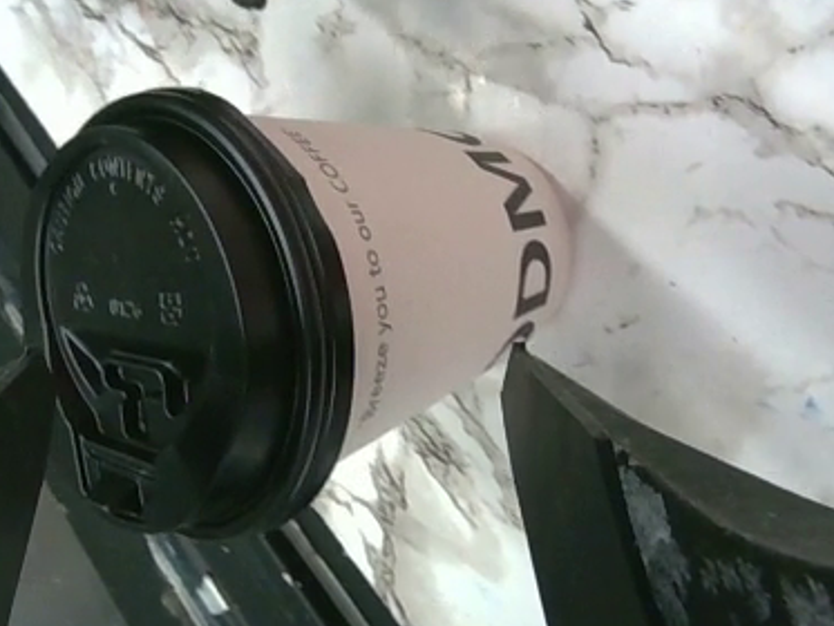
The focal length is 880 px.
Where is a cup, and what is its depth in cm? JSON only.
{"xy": [264, 289], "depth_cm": 14.4}
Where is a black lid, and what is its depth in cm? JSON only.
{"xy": [188, 285], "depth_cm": 15.0}
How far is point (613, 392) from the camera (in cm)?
22.8
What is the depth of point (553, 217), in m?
0.22
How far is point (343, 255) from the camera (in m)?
0.15
